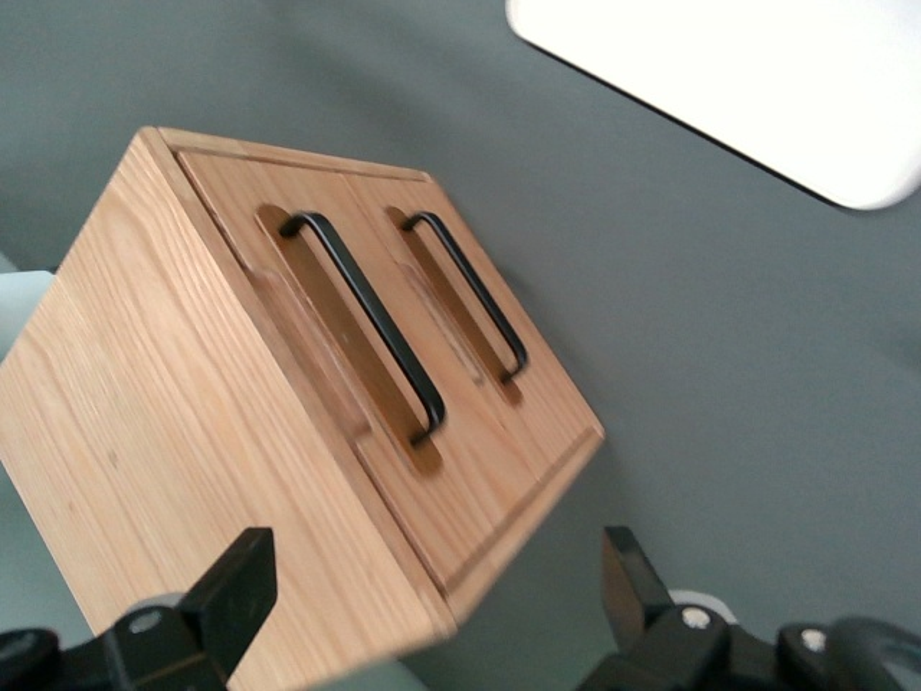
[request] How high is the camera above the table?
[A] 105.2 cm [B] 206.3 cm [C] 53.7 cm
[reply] [C]
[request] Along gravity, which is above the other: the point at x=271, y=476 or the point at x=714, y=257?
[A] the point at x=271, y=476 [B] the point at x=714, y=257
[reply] [A]
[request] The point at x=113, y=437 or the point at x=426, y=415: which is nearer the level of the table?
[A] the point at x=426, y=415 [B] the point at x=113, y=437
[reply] [A]
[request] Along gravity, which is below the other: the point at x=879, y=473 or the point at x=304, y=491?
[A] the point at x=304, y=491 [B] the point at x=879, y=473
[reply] [B]
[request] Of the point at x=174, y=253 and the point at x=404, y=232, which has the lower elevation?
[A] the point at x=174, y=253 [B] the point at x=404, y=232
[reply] [B]
